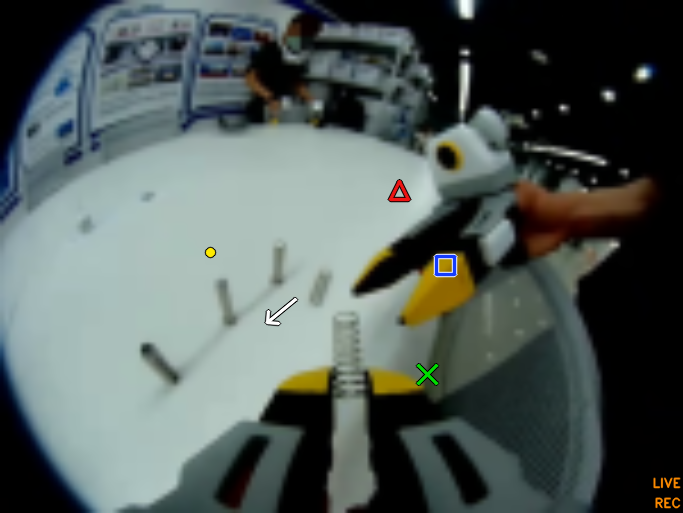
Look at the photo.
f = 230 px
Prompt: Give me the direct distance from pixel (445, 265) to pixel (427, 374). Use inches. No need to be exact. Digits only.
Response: 7

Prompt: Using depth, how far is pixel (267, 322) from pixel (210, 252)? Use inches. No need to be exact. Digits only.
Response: 6

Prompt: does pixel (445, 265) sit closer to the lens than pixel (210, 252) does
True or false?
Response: True

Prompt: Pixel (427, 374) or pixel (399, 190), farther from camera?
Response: pixel (399, 190)

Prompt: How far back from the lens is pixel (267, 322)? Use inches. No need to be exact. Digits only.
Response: 9

